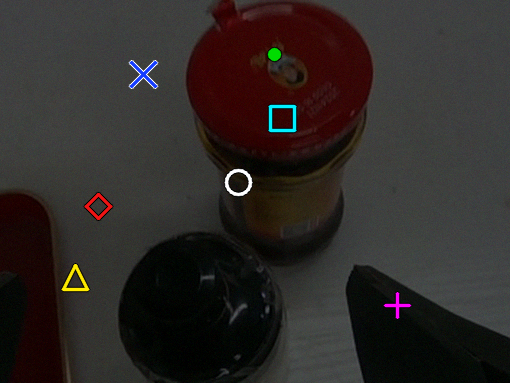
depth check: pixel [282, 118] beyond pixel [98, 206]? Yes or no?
No.
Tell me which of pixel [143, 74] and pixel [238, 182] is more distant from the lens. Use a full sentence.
Checking pixel [143, 74] against pixel [238, 182], the farther from the camera turns out to be pixel [143, 74].
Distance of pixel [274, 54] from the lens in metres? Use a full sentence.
Pixel [274, 54] has a depth from the camera of 0.205m.
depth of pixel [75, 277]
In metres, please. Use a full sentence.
Along the camera's viewing axis, pixel [75, 277] is 0.312m out.
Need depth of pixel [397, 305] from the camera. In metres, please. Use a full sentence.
Measured from the camera, pixel [397, 305] is 0.114m away.
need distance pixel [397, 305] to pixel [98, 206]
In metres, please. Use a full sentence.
Going straight from pixel [397, 305] to pixel [98, 206] covers 0.249m.
